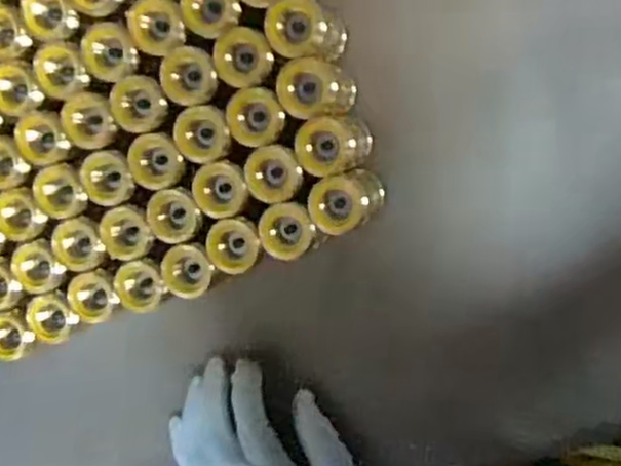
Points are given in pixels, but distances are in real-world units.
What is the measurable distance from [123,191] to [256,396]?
0.15 m

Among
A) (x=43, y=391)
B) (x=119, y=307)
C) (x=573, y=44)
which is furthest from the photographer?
(x=43, y=391)

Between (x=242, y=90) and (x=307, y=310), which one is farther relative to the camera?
(x=307, y=310)

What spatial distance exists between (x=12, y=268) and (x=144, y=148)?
11.7 cm

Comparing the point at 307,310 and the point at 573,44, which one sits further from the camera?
the point at 307,310

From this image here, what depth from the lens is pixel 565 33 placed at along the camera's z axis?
39.3 cm

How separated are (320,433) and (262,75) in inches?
8.74

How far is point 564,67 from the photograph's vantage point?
39.6cm

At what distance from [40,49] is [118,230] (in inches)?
4.37

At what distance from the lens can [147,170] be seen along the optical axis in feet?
1.37

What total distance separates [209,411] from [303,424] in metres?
0.06

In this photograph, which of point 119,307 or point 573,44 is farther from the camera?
point 119,307

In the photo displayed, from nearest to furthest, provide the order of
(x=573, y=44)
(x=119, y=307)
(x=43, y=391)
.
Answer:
(x=573, y=44)
(x=119, y=307)
(x=43, y=391)

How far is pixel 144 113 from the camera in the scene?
41.8cm

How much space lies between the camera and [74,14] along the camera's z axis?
41.2 centimetres

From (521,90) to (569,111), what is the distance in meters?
0.03

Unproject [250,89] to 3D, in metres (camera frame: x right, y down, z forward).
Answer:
(-0.032, -0.078, 0.395)

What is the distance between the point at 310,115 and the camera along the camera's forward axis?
39.1 centimetres

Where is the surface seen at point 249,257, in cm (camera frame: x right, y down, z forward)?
(-3.5, 1.4, 41.6)

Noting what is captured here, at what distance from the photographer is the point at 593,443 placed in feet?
1.39

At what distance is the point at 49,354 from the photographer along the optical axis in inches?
23.17

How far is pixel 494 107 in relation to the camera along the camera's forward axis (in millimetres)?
413

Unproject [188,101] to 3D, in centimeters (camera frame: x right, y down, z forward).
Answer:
(-6.8, -7.4, 40.7)
